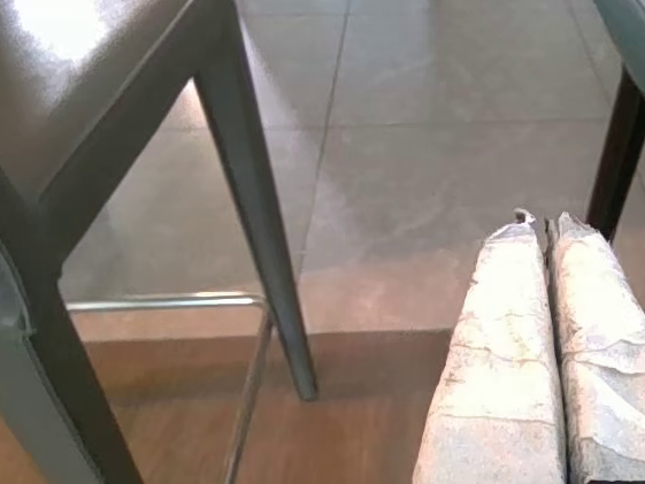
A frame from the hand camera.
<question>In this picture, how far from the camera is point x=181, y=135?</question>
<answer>about 1595 millimetres</answer>
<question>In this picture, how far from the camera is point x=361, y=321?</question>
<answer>about 1115 millimetres</answer>
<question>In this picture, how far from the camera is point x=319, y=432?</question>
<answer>about 969 millimetres</answer>
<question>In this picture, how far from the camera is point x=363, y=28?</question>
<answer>about 1933 millimetres</answer>
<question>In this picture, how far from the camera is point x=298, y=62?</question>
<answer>about 1809 millimetres</answer>
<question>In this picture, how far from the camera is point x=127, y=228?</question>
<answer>about 1363 millimetres</answer>
